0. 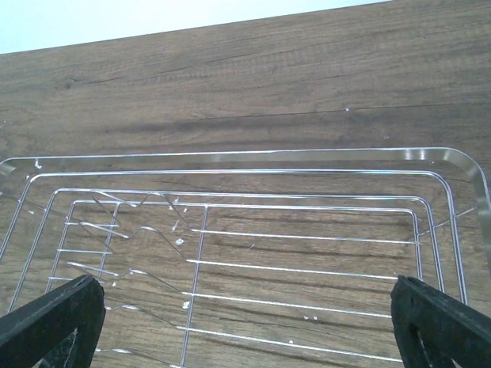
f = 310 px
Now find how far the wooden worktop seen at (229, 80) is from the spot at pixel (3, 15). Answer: Around 0.397 m.
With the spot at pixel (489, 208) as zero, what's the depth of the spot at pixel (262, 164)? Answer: The spot at pixel (262, 164) is farther by 0.177 m.
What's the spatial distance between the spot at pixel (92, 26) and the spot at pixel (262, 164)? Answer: I get 0.380 m.
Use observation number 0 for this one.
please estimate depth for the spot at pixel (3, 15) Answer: The camera is 0.488 m from the spot at pixel (3, 15).
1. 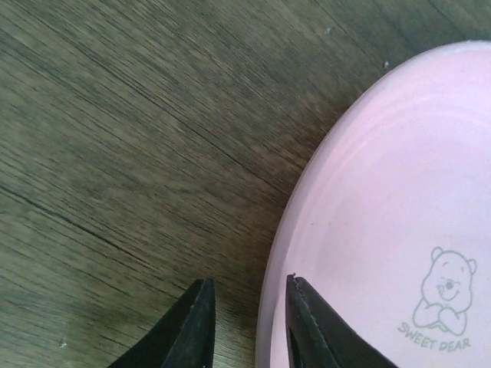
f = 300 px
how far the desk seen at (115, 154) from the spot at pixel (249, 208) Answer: About 0.047 m.
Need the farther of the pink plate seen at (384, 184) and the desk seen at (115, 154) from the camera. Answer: the pink plate
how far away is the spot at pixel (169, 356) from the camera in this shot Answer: About 0.052 m from the camera.
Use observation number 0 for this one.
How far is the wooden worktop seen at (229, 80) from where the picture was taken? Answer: Looks like 0.412 m.
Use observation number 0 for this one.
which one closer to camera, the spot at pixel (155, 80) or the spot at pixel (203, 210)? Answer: The spot at pixel (203, 210) is nearer the lens.
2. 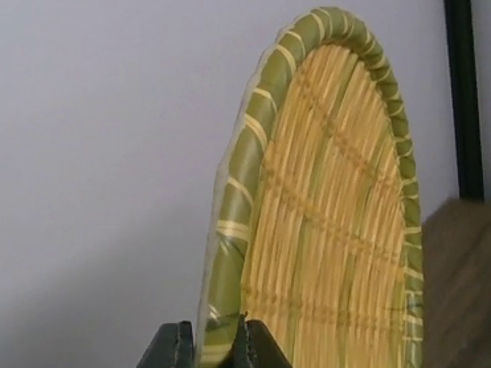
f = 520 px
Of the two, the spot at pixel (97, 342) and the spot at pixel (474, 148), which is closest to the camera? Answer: Should be the spot at pixel (97, 342).
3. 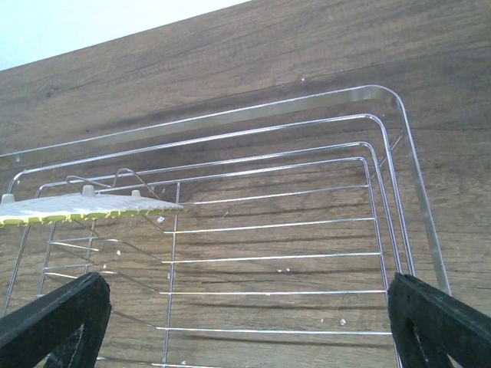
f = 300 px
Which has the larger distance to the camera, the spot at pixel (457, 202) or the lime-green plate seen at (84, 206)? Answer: Looks like the spot at pixel (457, 202).
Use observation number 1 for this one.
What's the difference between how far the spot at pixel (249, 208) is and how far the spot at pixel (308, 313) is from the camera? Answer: Depth difference is 0.039 m.
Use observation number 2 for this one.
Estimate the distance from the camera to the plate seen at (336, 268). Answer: The depth is 0.161 m.
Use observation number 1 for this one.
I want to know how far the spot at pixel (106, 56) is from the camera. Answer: Roughly 0.090 m from the viewpoint.
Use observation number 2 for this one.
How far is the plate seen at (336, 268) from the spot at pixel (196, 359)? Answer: Around 0.087 m, point to point.
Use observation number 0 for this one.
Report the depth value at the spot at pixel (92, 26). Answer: It's 0.491 m away.
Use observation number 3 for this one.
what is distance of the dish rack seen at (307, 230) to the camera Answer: Estimated at 0.296 m.
